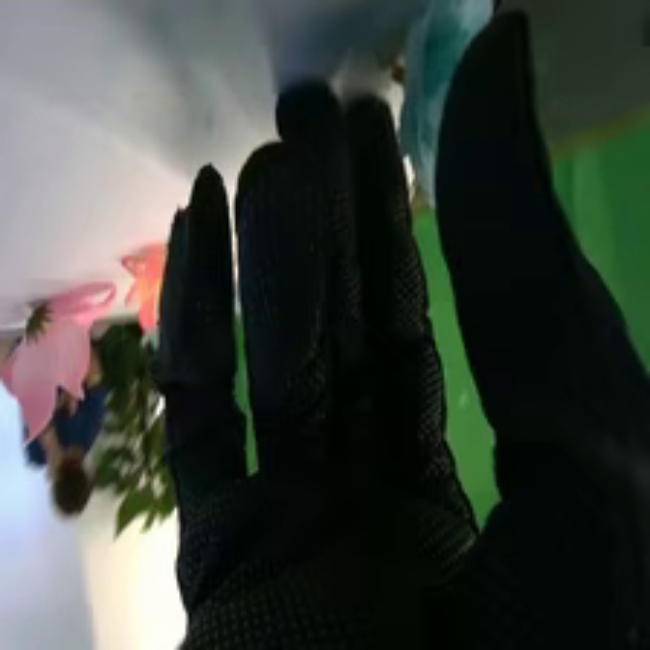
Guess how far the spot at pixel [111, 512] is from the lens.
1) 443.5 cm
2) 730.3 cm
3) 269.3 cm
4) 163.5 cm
3
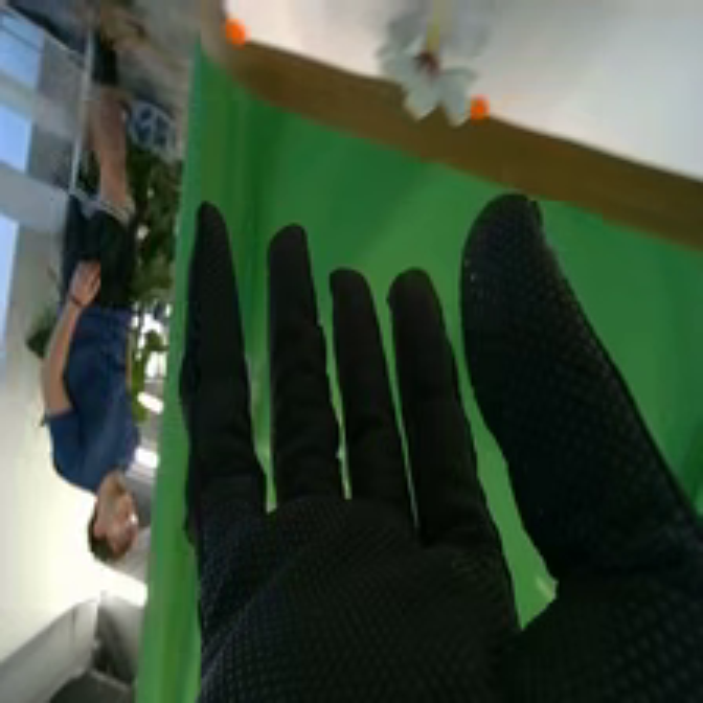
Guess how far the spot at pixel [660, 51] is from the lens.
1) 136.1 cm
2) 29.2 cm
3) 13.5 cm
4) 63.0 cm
3
